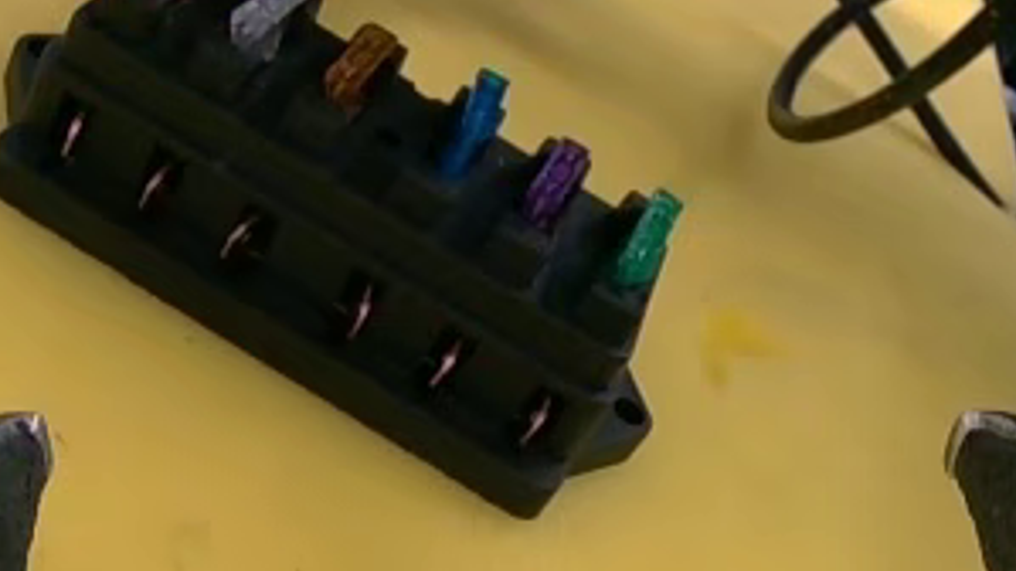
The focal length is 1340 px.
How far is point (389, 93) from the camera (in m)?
0.197
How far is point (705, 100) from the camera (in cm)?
31.9
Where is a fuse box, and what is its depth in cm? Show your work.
Location: (321, 260)
Endpoints: (64, 26), (635, 376)
Apparent span = sqrt((635 - 64)**2 + (376 - 26)**2) = 670 px
Real span ~ 9.2 cm
Depth = focal length * real span / apparent span = 1340 * 9.2 / 670 = 18.4 cm
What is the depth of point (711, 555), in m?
0.211
